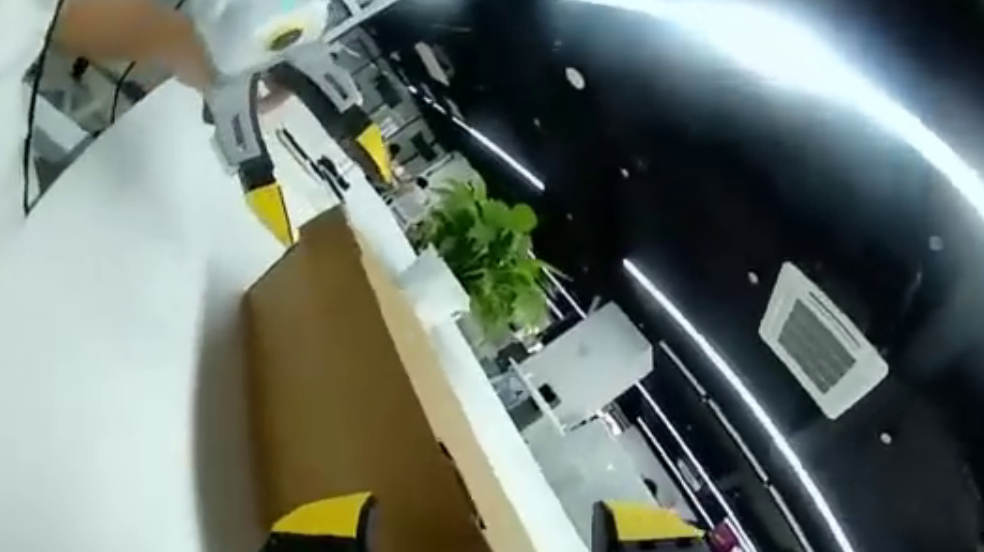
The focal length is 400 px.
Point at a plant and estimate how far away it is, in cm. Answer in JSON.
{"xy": [481, 235], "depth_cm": 74.3}
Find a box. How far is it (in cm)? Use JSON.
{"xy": [355, 412], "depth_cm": 18.5}
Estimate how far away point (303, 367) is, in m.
0.22
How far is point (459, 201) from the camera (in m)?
0.81
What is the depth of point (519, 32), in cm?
294.2
